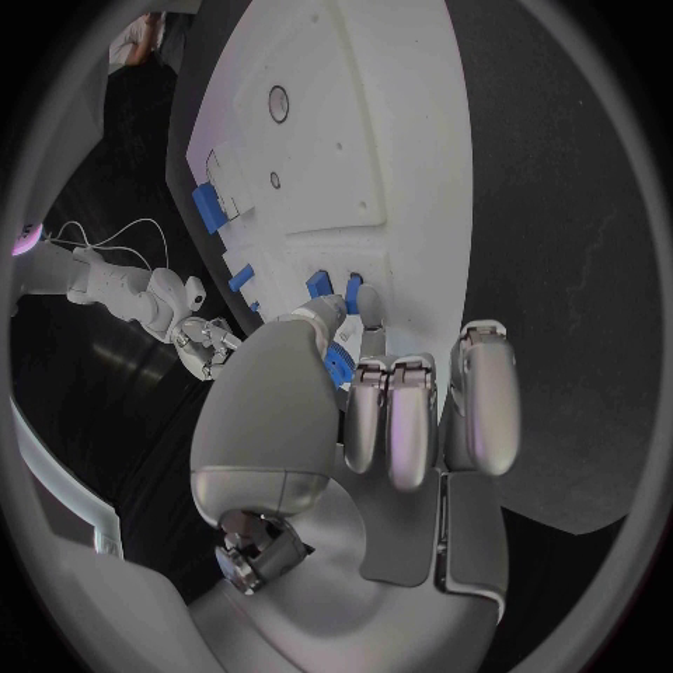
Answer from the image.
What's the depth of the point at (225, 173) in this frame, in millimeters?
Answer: 146 mm
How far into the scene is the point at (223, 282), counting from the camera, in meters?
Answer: 0.487 m
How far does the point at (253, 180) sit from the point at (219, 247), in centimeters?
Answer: 26.9 cm
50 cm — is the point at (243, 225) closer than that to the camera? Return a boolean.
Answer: True
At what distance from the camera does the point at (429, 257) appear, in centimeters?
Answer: 10.1 cm
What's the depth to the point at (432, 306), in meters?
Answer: 0.120 m
